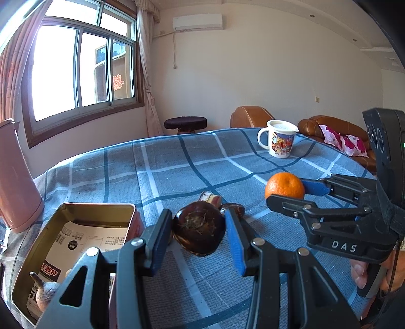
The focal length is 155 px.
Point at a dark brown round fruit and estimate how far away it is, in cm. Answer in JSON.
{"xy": [199, 230], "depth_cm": 10.8}
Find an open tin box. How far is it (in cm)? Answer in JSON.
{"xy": [75, 209], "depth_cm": 18.6}
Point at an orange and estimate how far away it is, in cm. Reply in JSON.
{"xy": [284, 186], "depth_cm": 14.5}
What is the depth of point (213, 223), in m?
0.112
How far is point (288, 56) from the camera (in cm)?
168.8
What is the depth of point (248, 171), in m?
0.345
